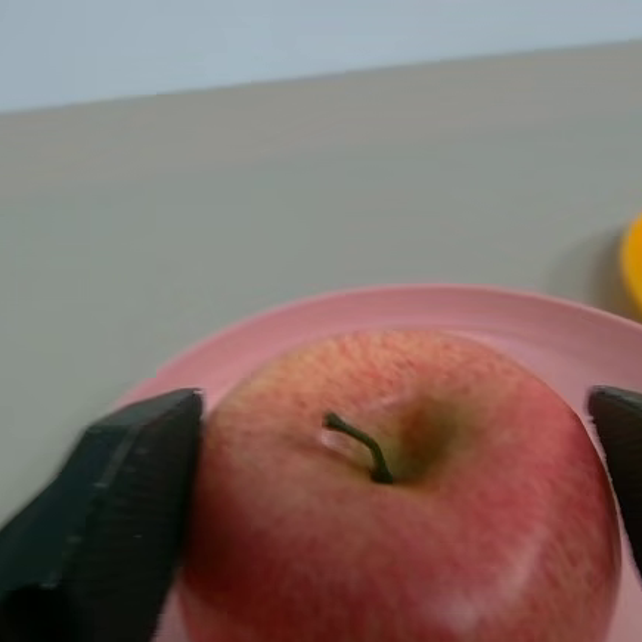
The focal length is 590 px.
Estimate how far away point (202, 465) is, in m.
0.091
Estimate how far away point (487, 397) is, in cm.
9.6
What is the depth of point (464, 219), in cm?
31.8
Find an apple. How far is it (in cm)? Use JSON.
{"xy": [402, 545], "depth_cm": 7.2}
